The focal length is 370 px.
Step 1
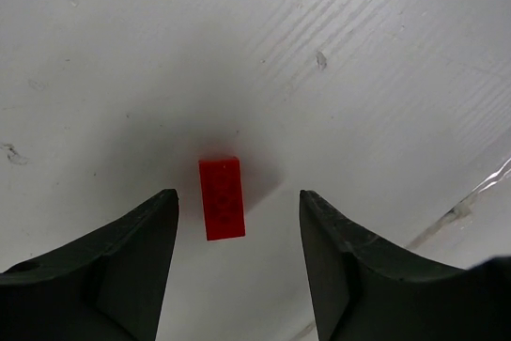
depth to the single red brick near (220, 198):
14.3 cm
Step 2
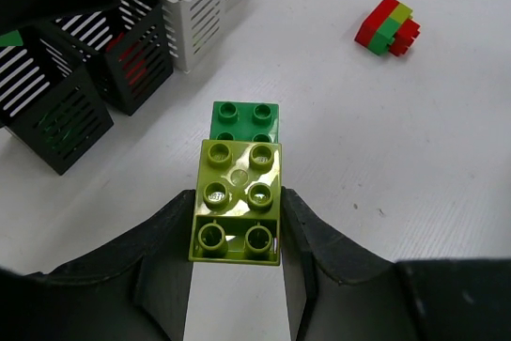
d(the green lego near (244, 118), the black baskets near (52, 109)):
22.1 cm
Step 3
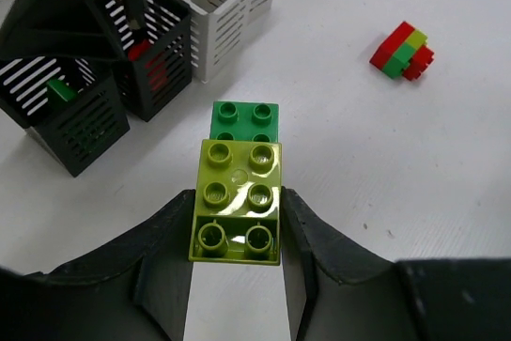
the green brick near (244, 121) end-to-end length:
2.7 cm
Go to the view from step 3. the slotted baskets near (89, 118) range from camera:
31.6 cm
